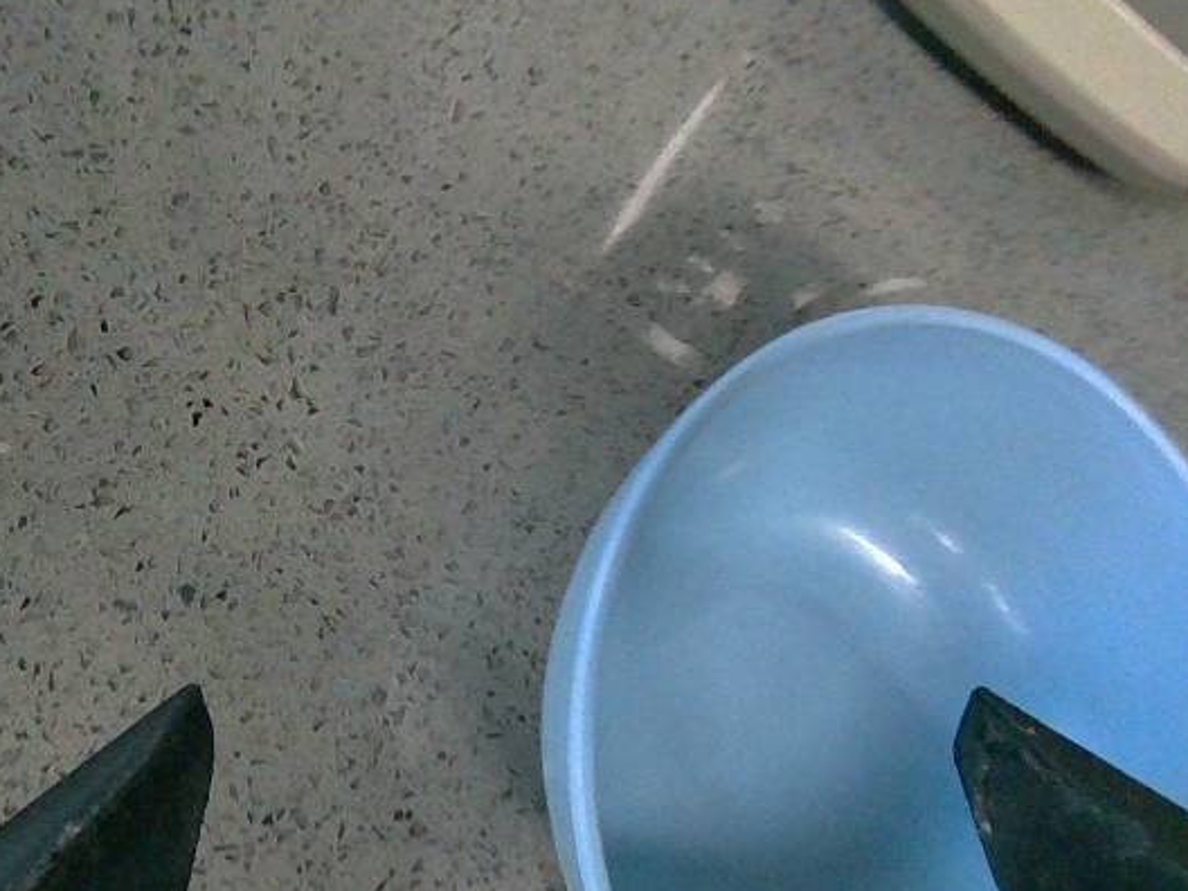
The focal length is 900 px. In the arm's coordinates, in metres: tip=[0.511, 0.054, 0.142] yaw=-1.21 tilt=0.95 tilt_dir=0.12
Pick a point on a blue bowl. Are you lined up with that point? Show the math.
Blue bowl: at (901, 655)
Spot straight below the gripper: (572, 720)
Gap right in the picture ≈ 0.095 m
Gap up in the picture ≈ 0.028 m
Picture right, in the arm's axes = (cos(yaw), sin(yaw)) = (cos(-1.21), sin(-1.21)) = (0.353, -0.936)
Picture up, in the arm's axes = (-sin(yaw), cos(yaw)) = (0.936, 0.353)
Move = gap right × picture right + gap up × picture up = 0.095 × (0.353, -0.936) + 0.028 × (0.936, 0.353) = (0.060, -0.079) m
Goal = tip + move = (0.511, 0.054) + (0.060, -0.079) = (0.571, -0.025) m
Length of the move = √(0.060² + (-0.079)²) = 0.099 m
Lined up (within 0.02 m)? 0.099 ≥ 0.02, so no
